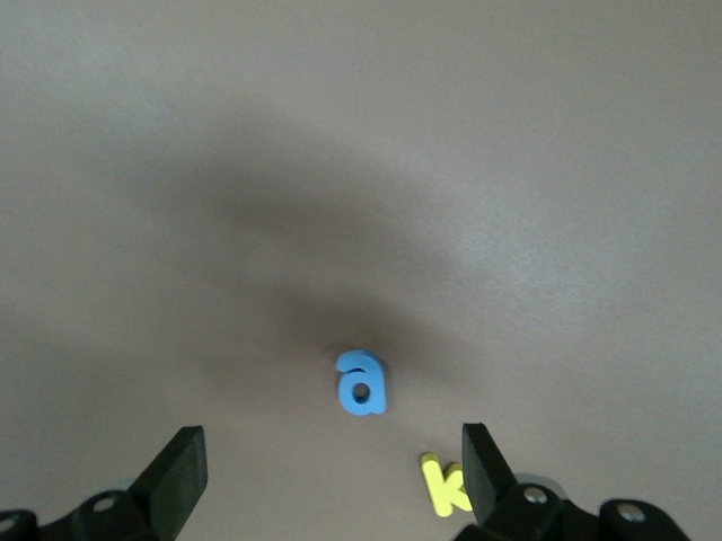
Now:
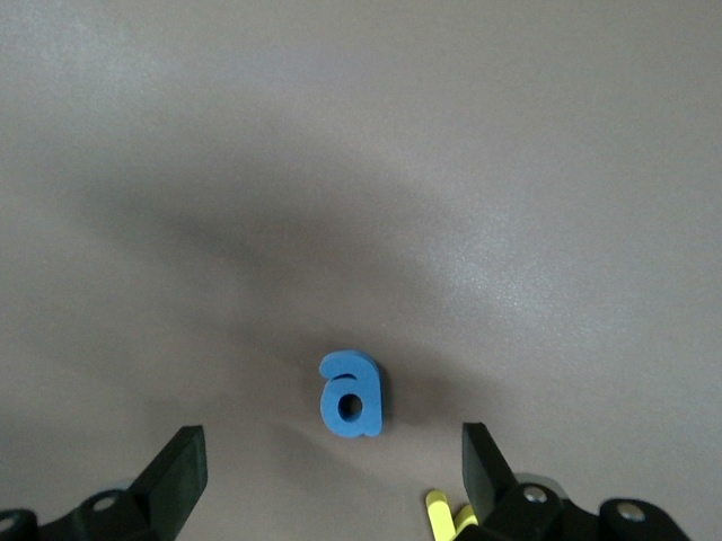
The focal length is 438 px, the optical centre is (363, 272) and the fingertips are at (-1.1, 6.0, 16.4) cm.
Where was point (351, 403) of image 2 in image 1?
[362, 389]
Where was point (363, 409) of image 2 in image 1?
[371, 394]
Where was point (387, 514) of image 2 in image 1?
[392, 471]
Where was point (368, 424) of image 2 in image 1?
[375, 405]
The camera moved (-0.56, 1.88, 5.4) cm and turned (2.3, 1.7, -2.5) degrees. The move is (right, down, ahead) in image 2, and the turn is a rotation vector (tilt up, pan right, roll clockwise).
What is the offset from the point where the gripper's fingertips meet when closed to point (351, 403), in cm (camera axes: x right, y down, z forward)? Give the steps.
Match in image 1: (362, 389)
Lens distortion: small
With the camera's turn undone = (362, 389) rotated by (-2.3, -1.7, 2.5) degrees = (343, 408)
Shift in x = 343 - 351 = -8 px, too small to triangulate
Depth ~ 17.4 cm
Right of the camera = (x - centre x) * depth / focal length = (351 - 363) * 17.4 / 438 = -0.5 cm
Down from the camera = (y - centre y) * depth / focal length = (403 - 272) * 17.4 / 438 = 5.2 cm
From the fingertips = (right, down, depth) - fingertips = (-0.5, 5.2, 17.4) - (-1.1, 6.0, 16.4) = (0.6, -0.8, 1.0) cm
Between the fingers? maybe
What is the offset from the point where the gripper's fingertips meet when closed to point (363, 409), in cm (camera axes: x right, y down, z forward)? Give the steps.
Match in image 1: (371, 394)
Lens distortion: small
With the camera's turn undone = (371, 394) rotated by (-2.3, -1.7, 2.5) degrees = (352, 413)
Shift in x = 352 - 363 = -11 px
Pixels from centre = 352 - 363 = -11 px
Depth = (focal length * move right - pixels from centre * move ahead) / shift = (438 * (-0.56) - (-11) * 5.4) / (-11) = (-245.28 - (-59.4)) / (-11) = -185.88 / (-11) = 16.9 cm
Right of the camera = (x - centre x) * depth / focal length = (363 - 363) * 16.9 / 438 = 0.0 cm
Down from the camera = (y - centre y) * depth / focal length = (409 - 272) * 16.9 / 438 = 5.3 cm
From the fingertips = (right, down, depth) - fingertips = (0.0, 5.3, 16.9) - (-1.1, 6.0, 16.4) = (1.1, -0.7, 0.5) cm
Between the fingers? maybe
